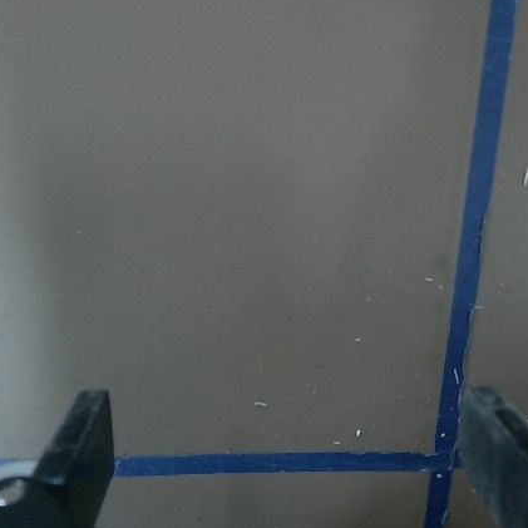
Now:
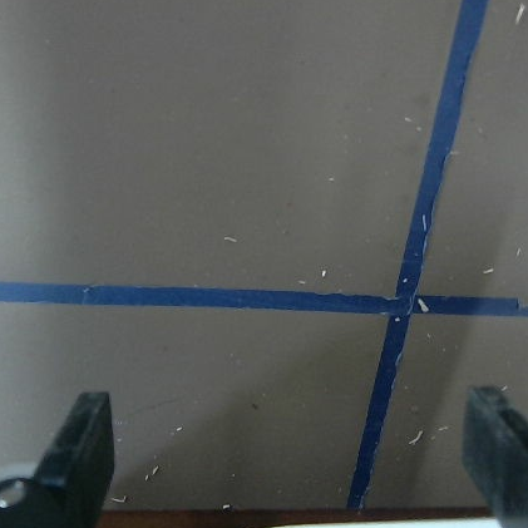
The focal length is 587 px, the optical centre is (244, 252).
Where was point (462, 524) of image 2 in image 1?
out of view
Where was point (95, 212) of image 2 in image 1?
[126, 385]
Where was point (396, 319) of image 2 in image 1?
[438, 475]
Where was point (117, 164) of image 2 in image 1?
[146, 339]
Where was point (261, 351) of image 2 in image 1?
[299, 516]
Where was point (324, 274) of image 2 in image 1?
[358, 433]
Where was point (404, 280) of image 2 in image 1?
[442, 435]
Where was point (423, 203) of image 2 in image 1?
[453, 357]
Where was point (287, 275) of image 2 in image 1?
[321, 436]
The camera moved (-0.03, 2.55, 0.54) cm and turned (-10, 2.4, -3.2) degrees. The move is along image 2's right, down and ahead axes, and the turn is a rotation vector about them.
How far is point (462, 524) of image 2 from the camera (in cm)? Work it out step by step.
In image 1: out of view, so can't triangulate
Estimated depth ~ 19.2 cm
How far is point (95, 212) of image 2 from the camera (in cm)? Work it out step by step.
In image 1: (126, 385)
Lens distortion: small
With the camera's turn undone = (126, 385) rotated by (10, -2.4, 3.2) degrees = (99, 274)
Shift in y = 274 - 212 = 62 px
Pixels from centre = 274 - 252 = 22 px
Depth = (focal length * move down - pixels from centre * move ahead) / shift = (587 * 2.55 - 22 * 0.54) / 62 = (1496.85 - 11.88) / 62 = 1484.97 / 62 = 24.0 cm
